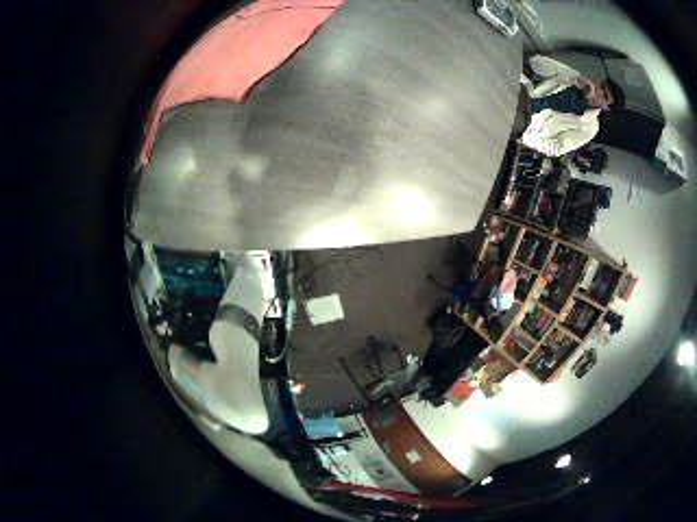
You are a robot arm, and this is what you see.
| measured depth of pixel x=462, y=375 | 1.7 meters |
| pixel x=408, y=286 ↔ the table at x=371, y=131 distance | 1.4 meters |
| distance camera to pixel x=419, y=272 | 1.5 meters |
